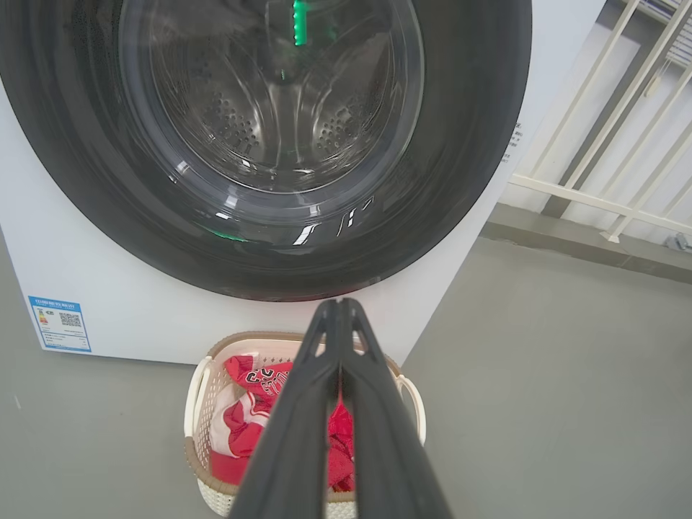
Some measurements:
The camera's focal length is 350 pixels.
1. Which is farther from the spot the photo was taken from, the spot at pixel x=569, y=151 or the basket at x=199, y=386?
The spot at pixel x=569, y=151 lies farther out.
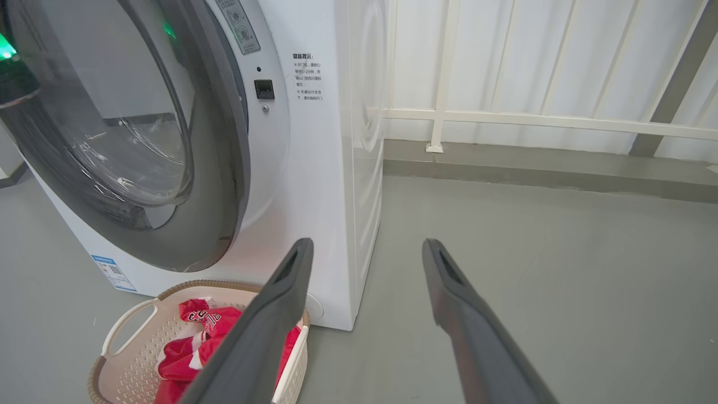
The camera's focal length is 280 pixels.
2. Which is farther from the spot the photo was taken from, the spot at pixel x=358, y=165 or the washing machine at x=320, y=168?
The spot at pixel x=358, y=165 lies farther out.
